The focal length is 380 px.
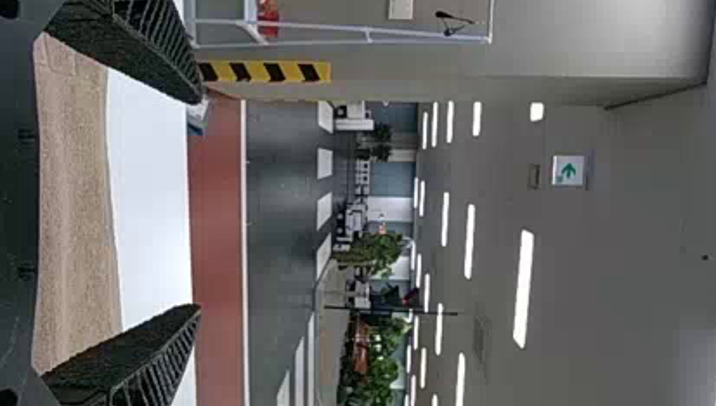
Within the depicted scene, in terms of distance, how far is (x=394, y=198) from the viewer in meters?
10.989

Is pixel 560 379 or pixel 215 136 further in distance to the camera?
pixel 560 379

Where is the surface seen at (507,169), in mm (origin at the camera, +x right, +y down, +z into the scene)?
(1866, -425, 4720)

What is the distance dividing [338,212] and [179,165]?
9270mm

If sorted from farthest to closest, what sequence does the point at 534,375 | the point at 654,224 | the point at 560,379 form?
the point at 534,375 → the point at 560,379 → the point at 654,224

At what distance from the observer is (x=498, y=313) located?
15.966ft

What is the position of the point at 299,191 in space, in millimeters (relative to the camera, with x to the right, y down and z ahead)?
(-802, -154, 5097)

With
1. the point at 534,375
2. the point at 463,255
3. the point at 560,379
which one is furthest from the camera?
the point at 463,255

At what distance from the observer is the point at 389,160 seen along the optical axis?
10926mm

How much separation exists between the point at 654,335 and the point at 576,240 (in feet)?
3.245

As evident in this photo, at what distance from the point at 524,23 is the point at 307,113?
403.2cm

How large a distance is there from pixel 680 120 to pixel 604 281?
1.177 meters

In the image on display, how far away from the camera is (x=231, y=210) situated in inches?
109.96

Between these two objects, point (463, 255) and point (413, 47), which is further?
point (463, 255)

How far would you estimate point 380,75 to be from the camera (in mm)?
1970

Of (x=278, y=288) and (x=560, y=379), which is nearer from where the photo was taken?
(x=560, y=379)

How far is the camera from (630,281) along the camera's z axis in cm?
237.8

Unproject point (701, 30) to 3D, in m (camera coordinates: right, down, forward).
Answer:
(1.670, -0.841, 1.837)

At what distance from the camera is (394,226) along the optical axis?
11.114 metres

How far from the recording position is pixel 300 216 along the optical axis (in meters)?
5.230

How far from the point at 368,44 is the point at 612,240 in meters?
2.105

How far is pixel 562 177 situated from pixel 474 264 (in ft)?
11.207

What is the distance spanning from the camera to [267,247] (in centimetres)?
374.7
